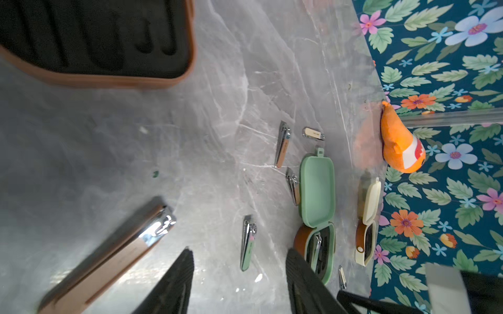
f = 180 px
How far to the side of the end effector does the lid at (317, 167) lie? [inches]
Right 5.1 inches
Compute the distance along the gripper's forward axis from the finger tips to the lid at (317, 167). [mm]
204 millimetres
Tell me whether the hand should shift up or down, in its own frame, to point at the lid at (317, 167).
Down
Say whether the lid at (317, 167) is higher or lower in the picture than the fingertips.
Higher
